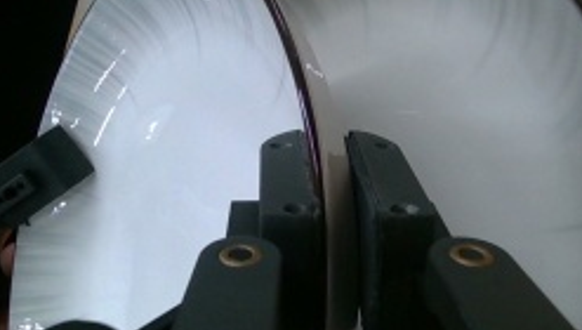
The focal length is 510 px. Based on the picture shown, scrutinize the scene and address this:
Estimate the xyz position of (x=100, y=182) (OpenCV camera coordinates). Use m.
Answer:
(-0.076, 0.007, 0.203)

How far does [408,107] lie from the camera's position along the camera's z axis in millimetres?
135

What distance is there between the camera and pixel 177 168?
18.5 centimetres

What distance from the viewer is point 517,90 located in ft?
0.342

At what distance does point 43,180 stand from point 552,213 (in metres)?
0.172

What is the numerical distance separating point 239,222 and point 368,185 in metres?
0.023

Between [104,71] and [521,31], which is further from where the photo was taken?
[104,71]

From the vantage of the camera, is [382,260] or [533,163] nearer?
[382,260]

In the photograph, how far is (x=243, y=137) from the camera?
0.164m

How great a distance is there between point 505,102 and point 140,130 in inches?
5.34

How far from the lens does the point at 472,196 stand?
0.373 feet

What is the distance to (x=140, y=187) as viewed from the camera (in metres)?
0.196

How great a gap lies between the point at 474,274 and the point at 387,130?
0.258 feet

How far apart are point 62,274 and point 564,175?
0.589 feet

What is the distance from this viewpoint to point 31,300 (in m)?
0.199

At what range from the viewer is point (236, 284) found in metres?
0.065

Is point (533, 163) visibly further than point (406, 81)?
No

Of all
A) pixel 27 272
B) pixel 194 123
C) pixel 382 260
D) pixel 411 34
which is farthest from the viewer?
pixel 27 272

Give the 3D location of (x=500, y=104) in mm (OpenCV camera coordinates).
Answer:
(44, -13, 108)

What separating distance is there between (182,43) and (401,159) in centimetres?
11.1

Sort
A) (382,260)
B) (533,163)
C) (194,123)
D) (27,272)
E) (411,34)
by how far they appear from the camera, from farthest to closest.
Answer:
(27,272), (194,123), (411,34), (533,163), (382,260)

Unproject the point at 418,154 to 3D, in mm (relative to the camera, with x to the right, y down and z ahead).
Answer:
(32, -3, 131)

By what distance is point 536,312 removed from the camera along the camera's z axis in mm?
60
